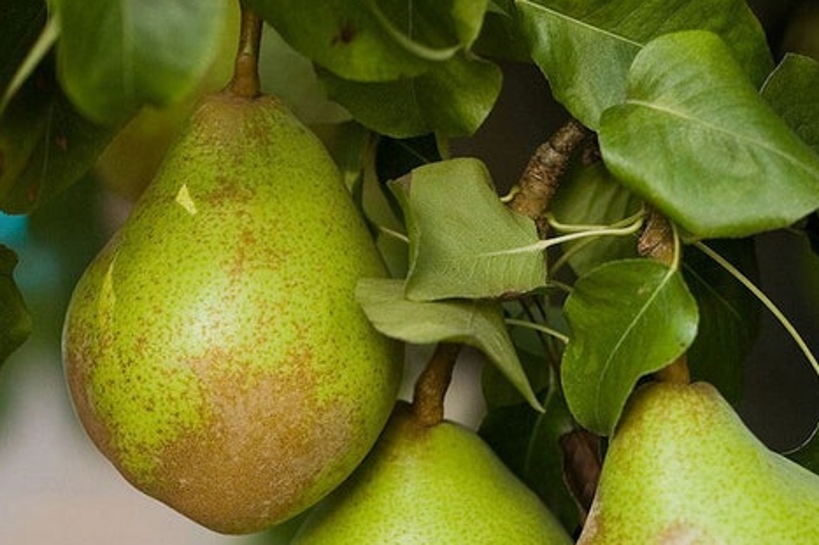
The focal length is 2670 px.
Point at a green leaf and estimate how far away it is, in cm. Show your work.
Pixel: (628, 20)
Opposite edges: (530, 42), (744, 2)
Span in pixels = sqrt((744 - 530)^2 + (42 - 2)^2) = 218 px
True span ≈ 4.7 cm
Depth = focal length * true span / span in pixels = 2670 * 4.7 / 218 = 57.6 cm
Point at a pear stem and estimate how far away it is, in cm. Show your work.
Pixel: (248, 56)
Opposite edges: (242, 97), (249, 7)
Span in pixels = sqrt((249 - 242)^2 + (97 - 7)^2) = 90 px
True span ≈ 2.0 cm
Depth = focal length * true span / span in pixels = 2670 * 2.0 / 90 = 59.3 cm
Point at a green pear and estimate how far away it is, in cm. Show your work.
Pixel: (232, 326)
Opposite edges: (221, 530), (249, 99)
Span in pixels = sqrt((249 - 221)^2 + (530 - 99)^2) = 432 px
True span ≈ 9.2 cm
Depth = focal length * true span / span in pixels = 2670 * 9.2 / 432 = 56.9 cm
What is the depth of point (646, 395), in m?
0.58
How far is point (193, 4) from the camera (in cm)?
48.2
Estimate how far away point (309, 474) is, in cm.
57.1
